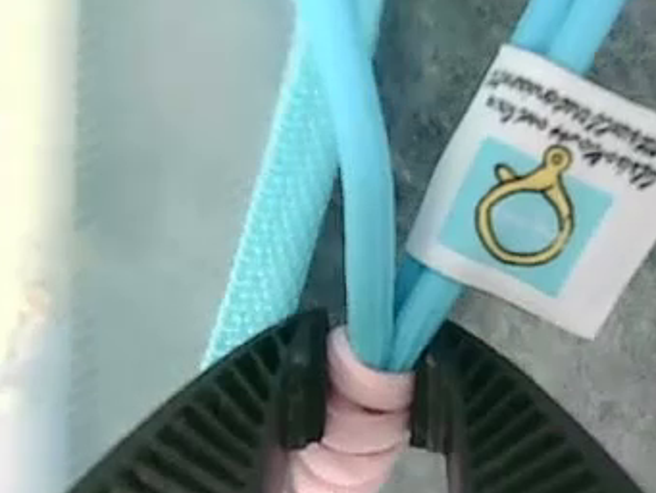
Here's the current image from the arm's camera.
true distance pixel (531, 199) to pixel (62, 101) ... 0.08 m
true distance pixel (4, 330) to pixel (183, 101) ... 0.06 m
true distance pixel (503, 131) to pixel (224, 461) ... 0.05 m
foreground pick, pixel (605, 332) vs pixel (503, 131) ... pixel (503, 131)
